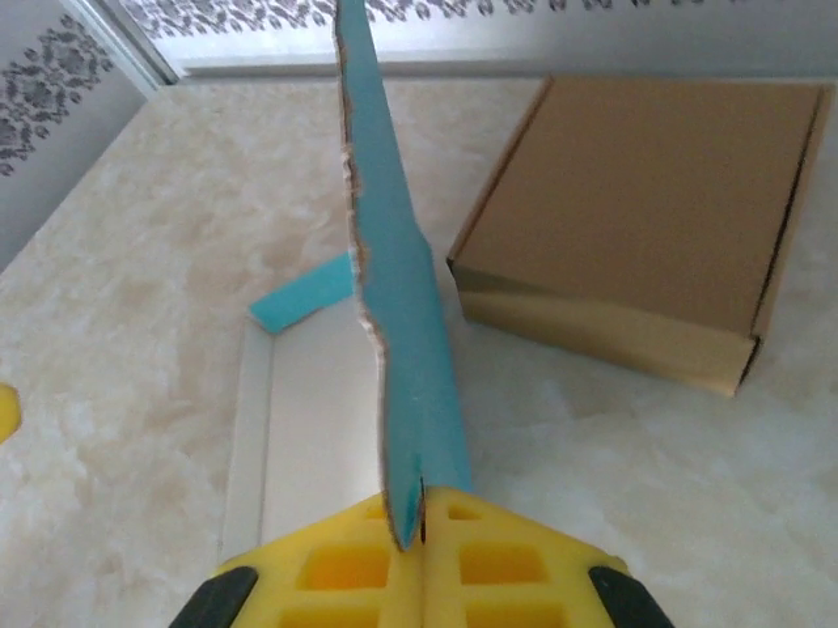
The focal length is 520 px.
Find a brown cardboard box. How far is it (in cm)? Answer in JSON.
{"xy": [623, 238], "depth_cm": 25.2}
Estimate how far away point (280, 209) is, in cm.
43.6
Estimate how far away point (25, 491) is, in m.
0.37
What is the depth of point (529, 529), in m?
0.07
